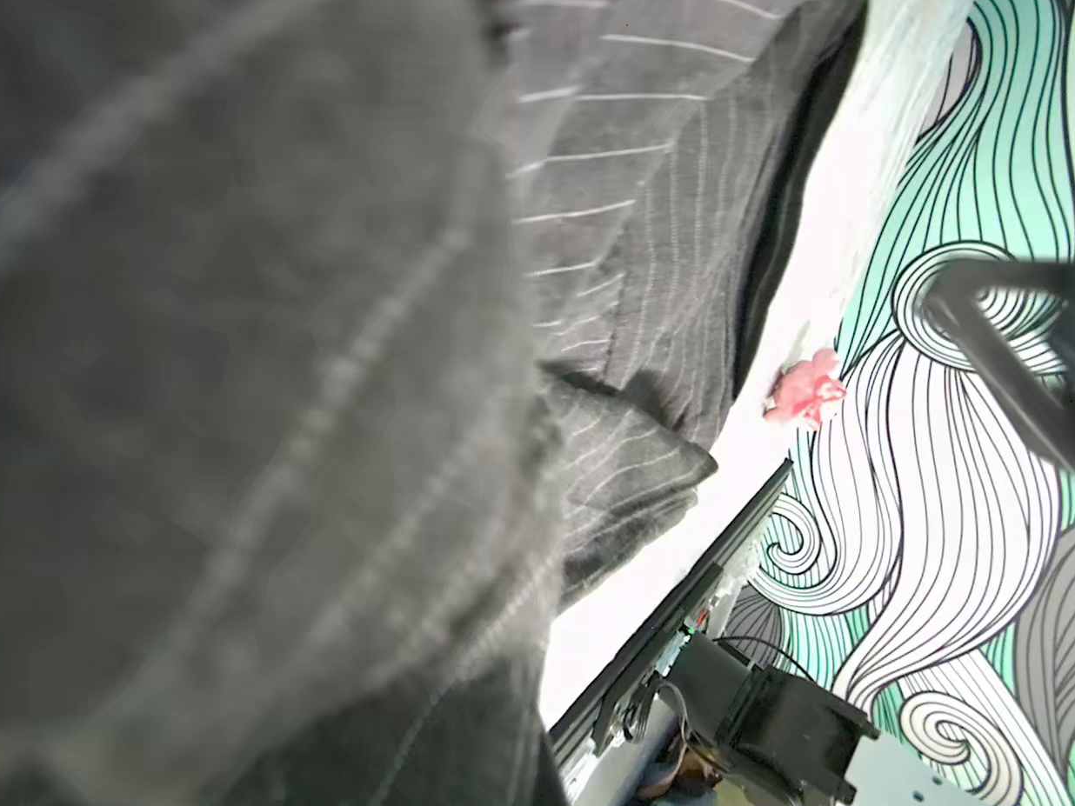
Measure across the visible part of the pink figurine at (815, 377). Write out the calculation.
Physical size ≈ 5.8 cm
Edges: (799, 419), (827, 347)
Size in the image = sqrt((827 - 799)^2 + (419 - 347)^2) = 77 px
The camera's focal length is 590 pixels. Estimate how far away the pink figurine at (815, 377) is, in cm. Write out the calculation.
Distance = focal length * physical size / size in the image = 590 * 5.8 / 77 = 44.4 cm
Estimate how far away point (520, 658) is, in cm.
10.3
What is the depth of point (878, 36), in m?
0.307
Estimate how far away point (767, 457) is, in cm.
54.5
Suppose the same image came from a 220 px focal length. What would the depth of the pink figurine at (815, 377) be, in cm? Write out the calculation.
Distance = focal length * physical size / size in the image = 220 * 5.8 / 77 = 16.6 cm
